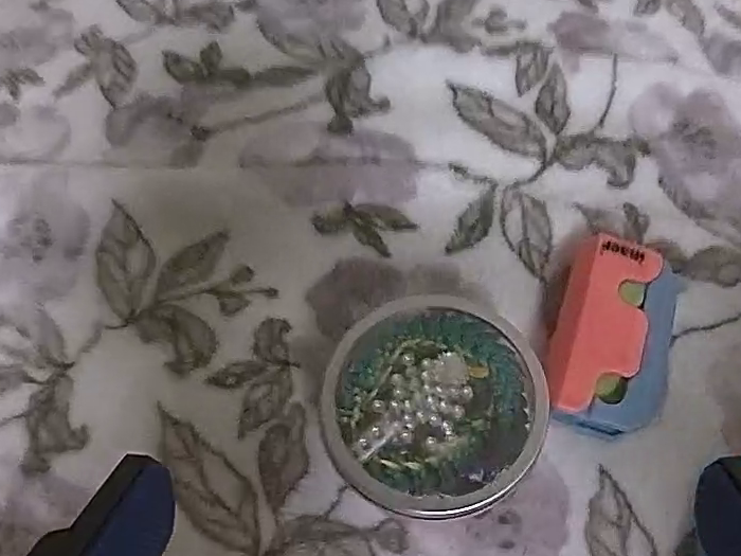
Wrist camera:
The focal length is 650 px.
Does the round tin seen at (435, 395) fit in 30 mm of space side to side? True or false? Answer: false
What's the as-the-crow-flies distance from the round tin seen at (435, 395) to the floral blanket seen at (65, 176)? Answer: 181 mm
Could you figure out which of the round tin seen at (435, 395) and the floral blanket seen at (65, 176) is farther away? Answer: the floral blanket
